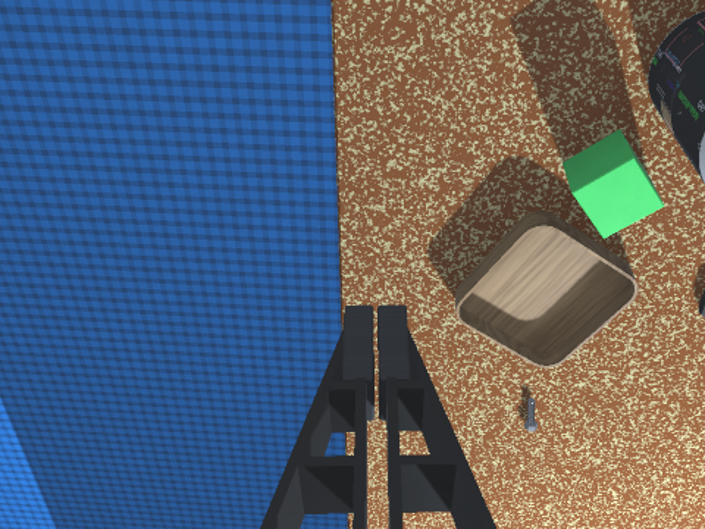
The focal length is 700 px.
depth at the tray at <545, 290> - 0.5 metres
depth to the spot at <84, 155> - 1.3 metres
distance from camera to the bolt at <530, 416> - 0.6 metres
